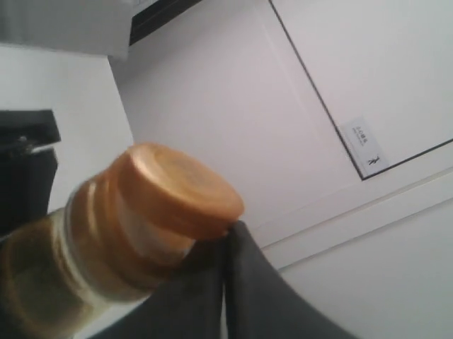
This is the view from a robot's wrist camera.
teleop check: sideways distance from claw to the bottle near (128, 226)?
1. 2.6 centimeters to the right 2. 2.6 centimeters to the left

2.

